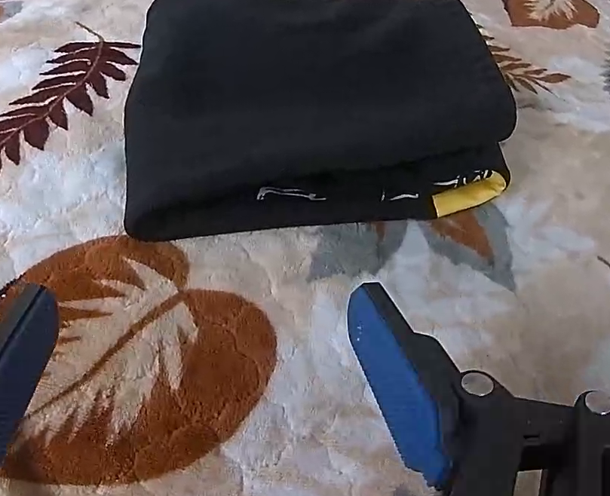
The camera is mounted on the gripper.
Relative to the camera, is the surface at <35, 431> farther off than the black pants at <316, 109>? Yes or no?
no
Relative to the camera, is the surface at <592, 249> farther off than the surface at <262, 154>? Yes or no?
yes
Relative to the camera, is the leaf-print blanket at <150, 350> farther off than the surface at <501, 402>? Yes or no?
yes
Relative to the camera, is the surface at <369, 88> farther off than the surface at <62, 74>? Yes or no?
no
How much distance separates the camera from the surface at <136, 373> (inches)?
6.7 inches
